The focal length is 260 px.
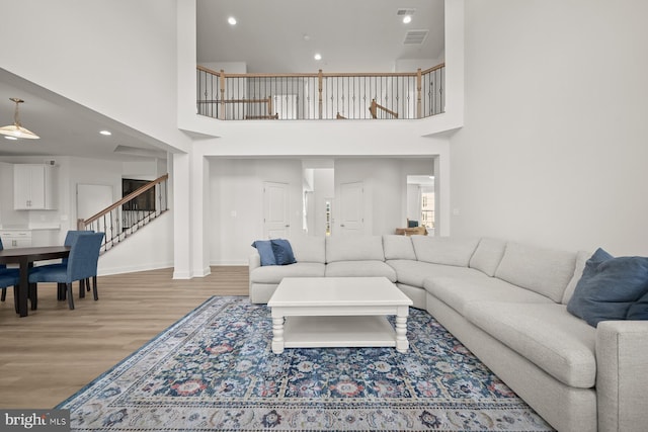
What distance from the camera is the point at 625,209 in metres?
2.21

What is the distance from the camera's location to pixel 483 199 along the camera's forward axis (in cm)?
414

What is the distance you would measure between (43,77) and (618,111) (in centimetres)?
515

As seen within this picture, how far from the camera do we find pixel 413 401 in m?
1.64

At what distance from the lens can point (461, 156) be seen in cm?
472

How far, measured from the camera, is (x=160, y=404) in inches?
64.2

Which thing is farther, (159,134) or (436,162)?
(436,162)

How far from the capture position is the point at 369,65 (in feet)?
24.0

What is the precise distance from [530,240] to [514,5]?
10.0ft

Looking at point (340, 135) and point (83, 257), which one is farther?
point (340, 135)

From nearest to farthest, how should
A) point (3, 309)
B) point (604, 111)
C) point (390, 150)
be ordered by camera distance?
point (604, 111), point (3, 309), point (390, 150)

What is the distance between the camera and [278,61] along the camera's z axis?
707 cm

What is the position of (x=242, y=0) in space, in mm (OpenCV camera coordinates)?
(-1574, -4165, 5059)

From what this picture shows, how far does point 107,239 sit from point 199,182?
3515 millimetres

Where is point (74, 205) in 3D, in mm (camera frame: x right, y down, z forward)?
(-6320, -256, 6633)

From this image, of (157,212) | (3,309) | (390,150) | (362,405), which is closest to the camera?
(362,405)

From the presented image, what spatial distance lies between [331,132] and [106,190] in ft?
20.9

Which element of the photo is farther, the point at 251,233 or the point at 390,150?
the point at 251,233

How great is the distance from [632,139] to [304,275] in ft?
11.0

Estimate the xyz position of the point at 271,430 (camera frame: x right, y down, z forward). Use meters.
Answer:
(-0.29, 1.18, 1.43)

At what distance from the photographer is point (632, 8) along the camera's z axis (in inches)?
84.9

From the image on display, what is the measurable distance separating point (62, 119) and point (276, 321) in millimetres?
5024

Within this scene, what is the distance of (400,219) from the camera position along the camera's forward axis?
7.11 m
